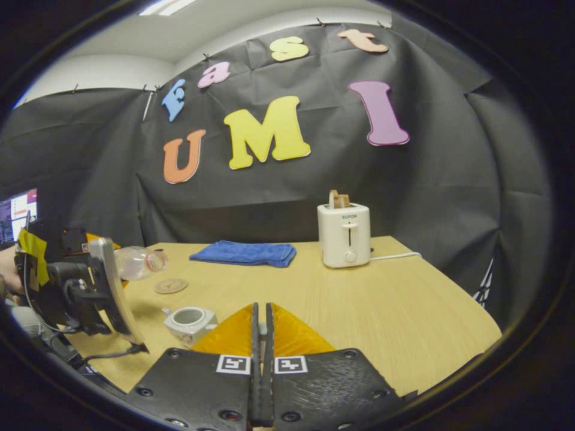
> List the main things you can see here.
Toaster, folded cloth, clear bottle, round coaster, small pot, gripper, table, colourful letters
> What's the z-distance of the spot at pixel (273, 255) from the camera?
About 54.4 cm.
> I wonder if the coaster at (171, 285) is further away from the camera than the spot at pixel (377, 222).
No.
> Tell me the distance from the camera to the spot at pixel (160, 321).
About 23.0 cm.
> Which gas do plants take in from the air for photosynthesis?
Carbon dioxide
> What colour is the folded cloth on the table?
Blue
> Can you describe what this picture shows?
A gripper reaches over a light wooden table holding a few household items, with colourful letters hung on a black backdrop behind it.
